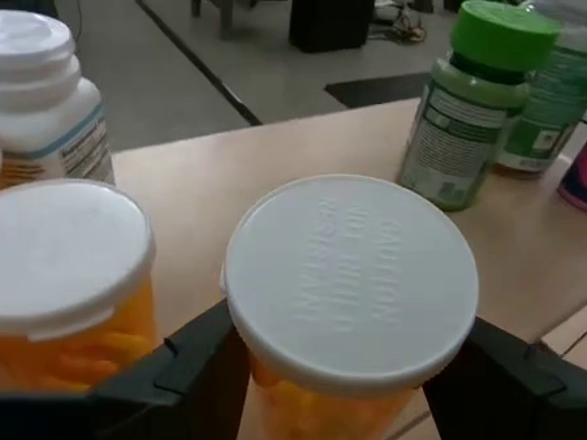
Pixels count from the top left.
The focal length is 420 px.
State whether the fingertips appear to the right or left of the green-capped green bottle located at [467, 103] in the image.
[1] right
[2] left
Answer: 2
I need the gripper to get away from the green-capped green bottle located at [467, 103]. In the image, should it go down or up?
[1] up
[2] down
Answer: 2
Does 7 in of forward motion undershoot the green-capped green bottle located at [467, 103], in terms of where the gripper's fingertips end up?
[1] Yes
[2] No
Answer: 2
